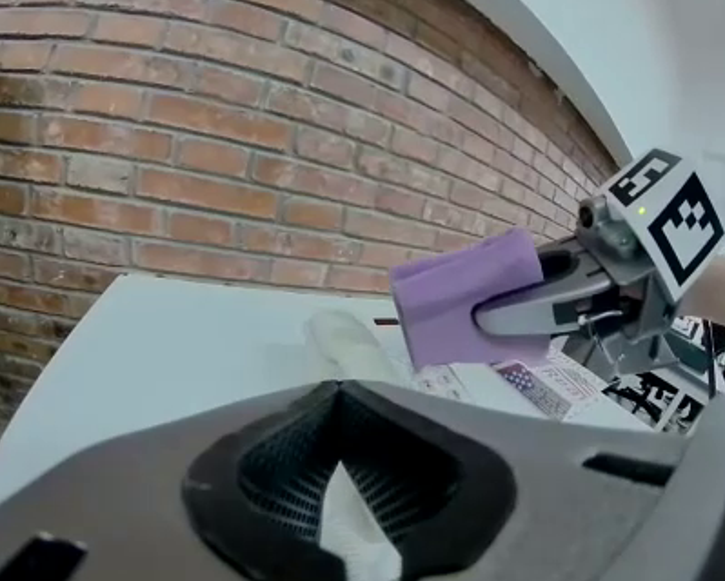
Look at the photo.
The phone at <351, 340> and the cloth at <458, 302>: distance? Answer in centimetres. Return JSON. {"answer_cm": 10.2}
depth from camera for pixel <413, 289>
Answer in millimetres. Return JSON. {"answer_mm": 206}
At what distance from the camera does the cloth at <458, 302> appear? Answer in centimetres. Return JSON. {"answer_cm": 21.1}
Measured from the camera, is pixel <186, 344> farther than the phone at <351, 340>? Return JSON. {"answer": true}
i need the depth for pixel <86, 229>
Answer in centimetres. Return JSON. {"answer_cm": 30.7}
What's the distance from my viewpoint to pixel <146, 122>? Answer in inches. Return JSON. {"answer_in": 11.3}
